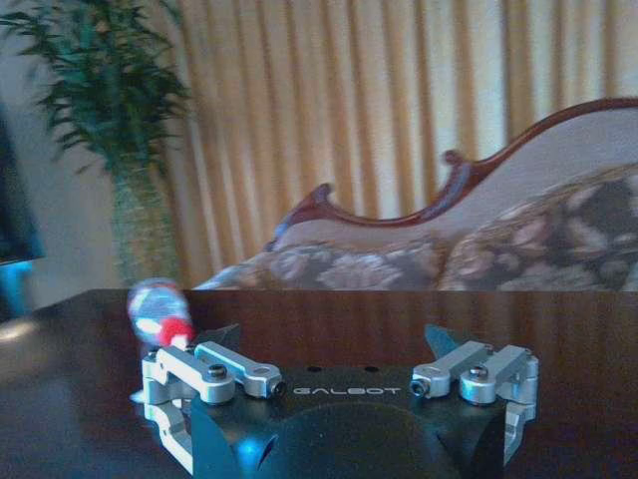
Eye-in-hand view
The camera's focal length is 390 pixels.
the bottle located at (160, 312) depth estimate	45 cm
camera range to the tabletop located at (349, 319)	47 cm
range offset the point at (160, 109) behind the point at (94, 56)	29 cm
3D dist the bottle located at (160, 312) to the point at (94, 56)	183 cm
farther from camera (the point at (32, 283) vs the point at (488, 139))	the point at (32, 283)
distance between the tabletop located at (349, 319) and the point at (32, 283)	255 cm
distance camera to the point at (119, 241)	206 cm
